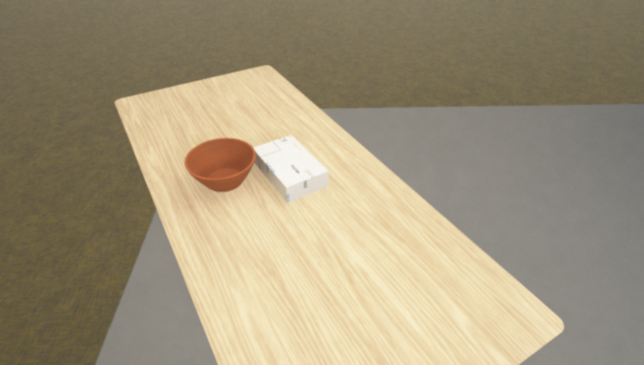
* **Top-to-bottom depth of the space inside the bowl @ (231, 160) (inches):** 1.4
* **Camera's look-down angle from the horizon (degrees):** 40
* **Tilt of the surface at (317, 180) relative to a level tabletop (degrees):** 90
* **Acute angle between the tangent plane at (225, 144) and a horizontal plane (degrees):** 67
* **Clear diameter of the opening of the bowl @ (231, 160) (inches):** 3.4
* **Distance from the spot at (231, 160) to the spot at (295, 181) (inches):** 4.6
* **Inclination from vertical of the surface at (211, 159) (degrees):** 30
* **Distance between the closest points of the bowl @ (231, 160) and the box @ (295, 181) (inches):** 0.3
